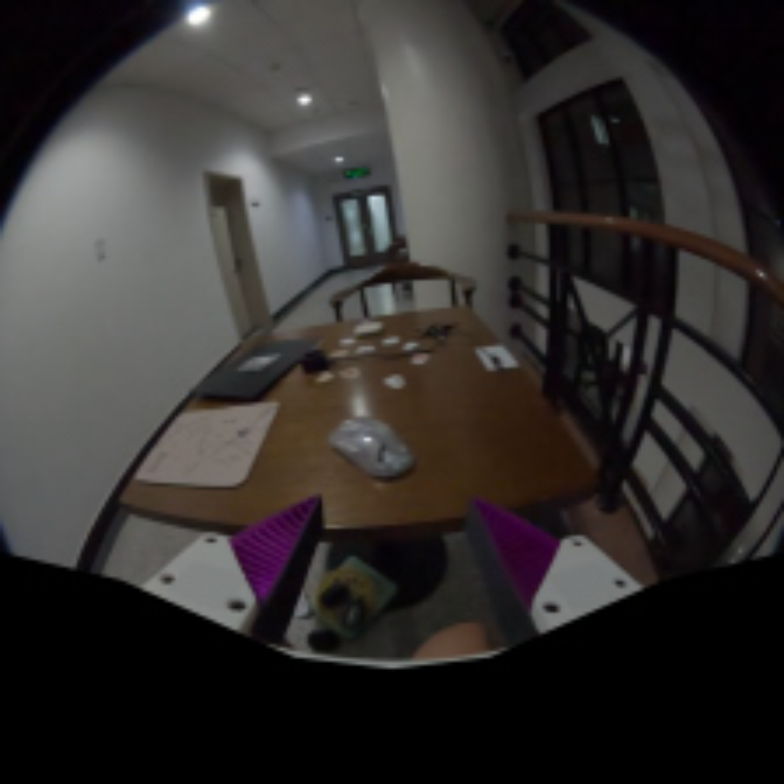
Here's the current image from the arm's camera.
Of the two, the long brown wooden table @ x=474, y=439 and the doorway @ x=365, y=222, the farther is the doorway.
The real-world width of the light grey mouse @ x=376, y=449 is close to 6 cm.
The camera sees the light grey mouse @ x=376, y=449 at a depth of 36 cm.
